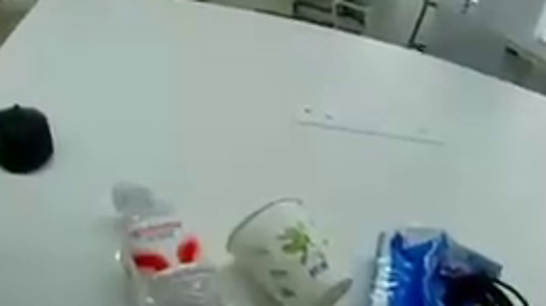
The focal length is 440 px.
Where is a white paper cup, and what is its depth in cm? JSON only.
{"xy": [276, 242], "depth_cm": 31.6}
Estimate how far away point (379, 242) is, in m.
0.40
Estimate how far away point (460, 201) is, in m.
0.57
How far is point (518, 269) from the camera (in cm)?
47.5
